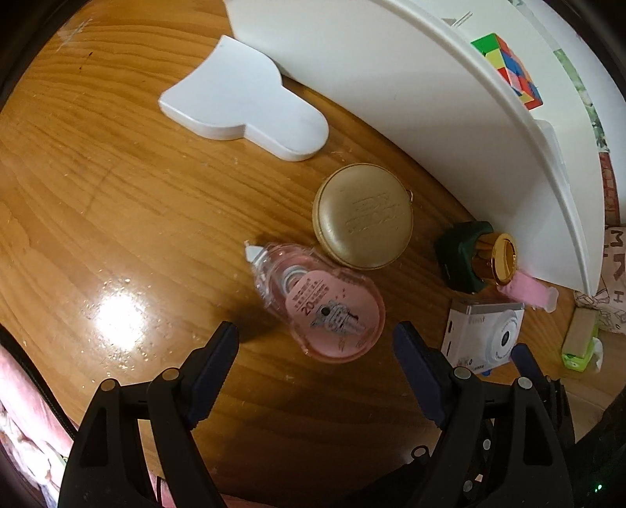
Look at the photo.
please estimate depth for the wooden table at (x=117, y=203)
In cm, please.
9.0cm.
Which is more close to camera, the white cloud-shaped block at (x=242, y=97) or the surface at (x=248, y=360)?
The white cloud-shaped block at (x=242, y=97).
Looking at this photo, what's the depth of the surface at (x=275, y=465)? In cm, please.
11.7cm.
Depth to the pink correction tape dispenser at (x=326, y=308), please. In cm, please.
9.9cm.
